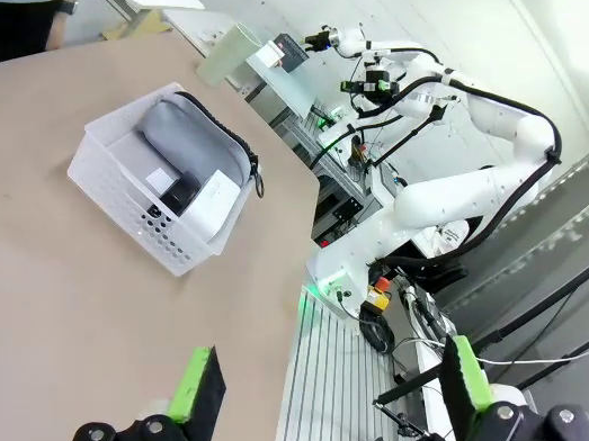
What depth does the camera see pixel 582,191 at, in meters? It's 3.135 meters away.
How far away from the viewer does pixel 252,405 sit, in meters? Close to 0.457 meters.
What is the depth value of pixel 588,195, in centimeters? Close to 305.9 centimeters.
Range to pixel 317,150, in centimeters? Depth: 196.4 centimeters.
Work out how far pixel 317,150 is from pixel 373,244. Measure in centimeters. Around 103.3 centimeters, point to point.
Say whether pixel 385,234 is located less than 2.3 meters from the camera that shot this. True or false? true
